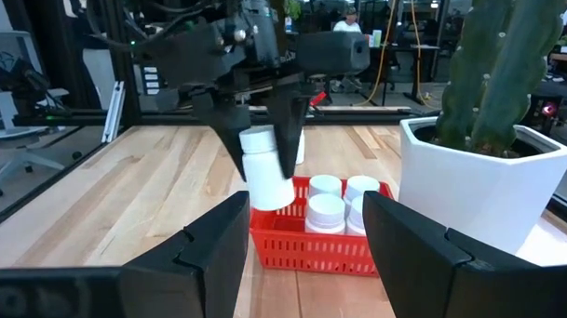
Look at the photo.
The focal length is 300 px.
What's the distance from my viewpoint to pixel 287,137?
Approximately 251 millimeters
Depth to pixel 379,238, please.
Approximately 94 millimeters
Compute the depth of pixel 20,274 in camera coordinates.
Approximately 35 millimeters
Taking 1400 millimeters as the threshold, is pixel 46,174 beyond it from the camera? (Y/N)
Y
Does the camera see pixel 537,78 from a shorter distance than pixel 191,205? (Y/N)
Y
Pixel 19,131 is less than 3000 millimeters from camera, true? (Y/N)
Y
